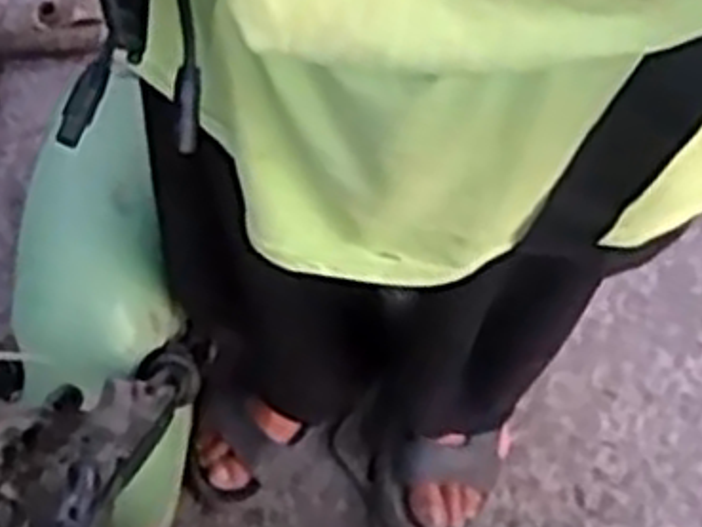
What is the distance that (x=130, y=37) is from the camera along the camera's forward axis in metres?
0.441

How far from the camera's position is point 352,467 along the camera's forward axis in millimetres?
1348

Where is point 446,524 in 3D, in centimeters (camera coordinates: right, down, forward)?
(9.0, 25.5, 129.7)

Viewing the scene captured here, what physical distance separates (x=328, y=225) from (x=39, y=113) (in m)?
0.927

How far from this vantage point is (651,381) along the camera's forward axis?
1.391 m

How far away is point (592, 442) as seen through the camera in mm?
1374

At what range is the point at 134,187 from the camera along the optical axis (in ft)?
3.284

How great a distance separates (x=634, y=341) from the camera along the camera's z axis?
139.9 centimetres

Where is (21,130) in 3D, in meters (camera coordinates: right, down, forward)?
(-0.380, -0.153, 1.430)

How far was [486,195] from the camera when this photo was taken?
0.537 meters

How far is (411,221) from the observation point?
0.562m

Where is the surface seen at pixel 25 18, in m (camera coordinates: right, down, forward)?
(-0.376, -0.284, 1.427)

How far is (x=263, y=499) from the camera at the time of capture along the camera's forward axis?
52.32 inches
